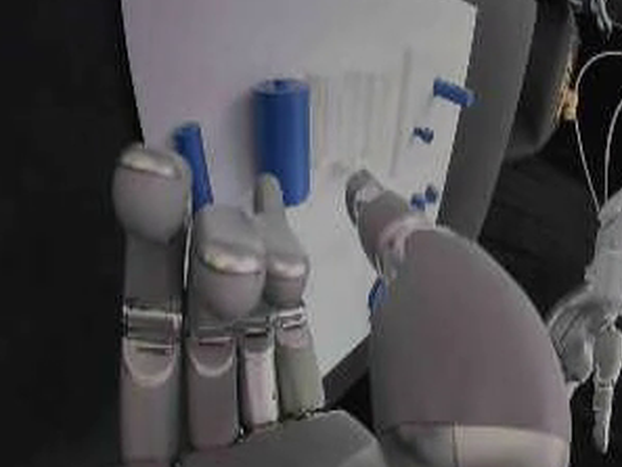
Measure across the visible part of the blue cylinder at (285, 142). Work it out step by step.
Actual span ~ 3.3 cm
Edge pixels: (254, 142), (311, 142)
Span in the image = 311 - 254 = 57 px
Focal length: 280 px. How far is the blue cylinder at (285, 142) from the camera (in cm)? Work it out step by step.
Depth = focal length * actual span / span in the image = 280 * 3.3 / 57 = 16.2 cm
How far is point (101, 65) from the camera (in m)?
0.10
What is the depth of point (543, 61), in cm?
93.7
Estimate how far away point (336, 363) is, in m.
0.40
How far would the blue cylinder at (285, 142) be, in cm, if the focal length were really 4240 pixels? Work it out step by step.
Depth = focal length * actual span / span in the image = 4240 * 3.3 / 57 = 245.5 cm
